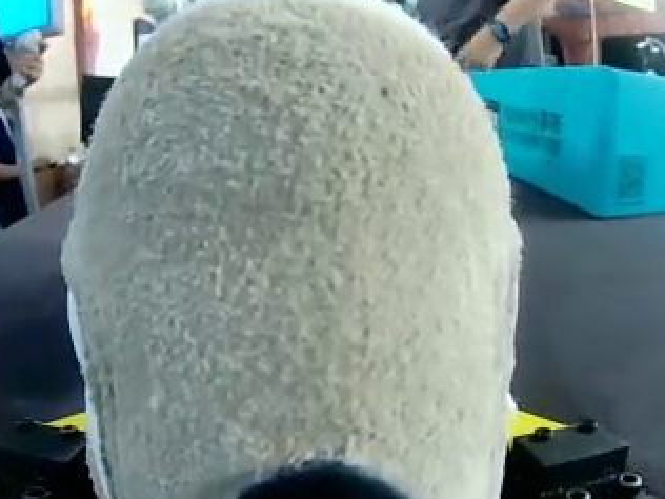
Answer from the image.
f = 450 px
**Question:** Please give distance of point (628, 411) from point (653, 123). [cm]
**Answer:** ~32.8cm

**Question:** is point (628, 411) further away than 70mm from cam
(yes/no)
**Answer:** Yes.

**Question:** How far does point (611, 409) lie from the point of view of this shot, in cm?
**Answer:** The camera is 14.3cm from point (611, 409).

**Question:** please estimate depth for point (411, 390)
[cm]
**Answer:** 4.9cm from the camera.

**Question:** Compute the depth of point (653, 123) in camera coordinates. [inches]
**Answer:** 13.1in, roughly.

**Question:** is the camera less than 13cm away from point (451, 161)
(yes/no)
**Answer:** Yes.

